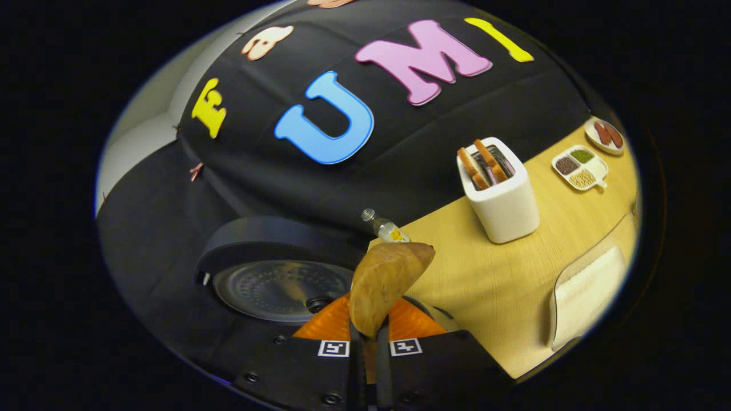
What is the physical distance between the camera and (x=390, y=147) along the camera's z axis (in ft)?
1.794

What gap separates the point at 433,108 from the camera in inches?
17.11

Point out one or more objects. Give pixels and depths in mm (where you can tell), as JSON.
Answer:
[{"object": "plate", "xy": [605, 133]}, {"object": "small bottle", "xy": [385, 228], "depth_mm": 528}, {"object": "spoon", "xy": [385, 277], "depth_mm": 83}, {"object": "white holder", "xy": [502, 196], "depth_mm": 237}, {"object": "cooker lid", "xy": [280, 285]}]

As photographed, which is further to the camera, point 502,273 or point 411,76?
point 411,76

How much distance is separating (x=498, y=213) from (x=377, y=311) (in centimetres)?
29.4

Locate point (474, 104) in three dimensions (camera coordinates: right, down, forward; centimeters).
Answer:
(32.5, -35.9, 38.9)

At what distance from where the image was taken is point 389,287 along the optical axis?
3.27 inches

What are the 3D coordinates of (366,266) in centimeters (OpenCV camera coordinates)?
(0.0, 3.1, 8.6)

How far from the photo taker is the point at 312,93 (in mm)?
459

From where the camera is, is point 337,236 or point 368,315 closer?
point 368,315

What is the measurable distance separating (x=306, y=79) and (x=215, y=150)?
1.612 ft

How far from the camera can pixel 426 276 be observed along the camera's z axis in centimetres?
42.6

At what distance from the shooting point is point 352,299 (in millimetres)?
83

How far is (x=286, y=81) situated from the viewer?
430mm

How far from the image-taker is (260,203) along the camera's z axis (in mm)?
635

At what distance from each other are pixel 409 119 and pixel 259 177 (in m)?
0.563

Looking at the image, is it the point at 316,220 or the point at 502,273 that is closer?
the point at 502,273

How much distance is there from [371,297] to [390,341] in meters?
0.028
